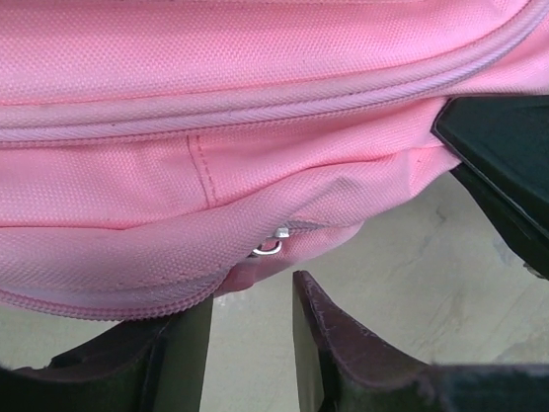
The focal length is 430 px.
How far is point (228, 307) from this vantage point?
0.805 feet

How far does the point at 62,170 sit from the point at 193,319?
0.049m

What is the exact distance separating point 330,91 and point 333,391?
71mm

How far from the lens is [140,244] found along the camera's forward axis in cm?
9.6

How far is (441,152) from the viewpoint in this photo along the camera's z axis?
0.434ft

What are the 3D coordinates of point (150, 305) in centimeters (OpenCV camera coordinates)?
(-3.0, 2.4, 10.2)

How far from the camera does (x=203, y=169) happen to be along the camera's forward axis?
0.103 metres

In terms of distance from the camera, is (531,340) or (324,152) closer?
(324,152)

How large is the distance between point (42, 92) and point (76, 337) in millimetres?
163

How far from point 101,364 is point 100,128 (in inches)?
1.98

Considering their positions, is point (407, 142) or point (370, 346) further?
point (407, 142)

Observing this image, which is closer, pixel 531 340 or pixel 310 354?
pixel 310 354

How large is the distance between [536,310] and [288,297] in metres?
0.243

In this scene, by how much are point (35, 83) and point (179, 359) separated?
6.8 cm

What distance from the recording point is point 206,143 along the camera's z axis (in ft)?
0.340

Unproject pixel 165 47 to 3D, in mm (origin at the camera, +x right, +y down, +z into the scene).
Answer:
(-24, -35, 94)

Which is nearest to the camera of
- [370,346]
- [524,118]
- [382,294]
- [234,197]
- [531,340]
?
[370,346]

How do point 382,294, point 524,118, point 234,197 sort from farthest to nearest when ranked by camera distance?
point 382,294 → point 524,118 → point 234,197

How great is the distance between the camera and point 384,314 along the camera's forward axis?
0.294m

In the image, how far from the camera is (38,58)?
87 millimetres

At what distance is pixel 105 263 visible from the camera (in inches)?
3.71

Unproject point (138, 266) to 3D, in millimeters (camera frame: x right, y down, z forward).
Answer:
(-31, 14, 96)

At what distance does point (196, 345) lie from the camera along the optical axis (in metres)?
0.121
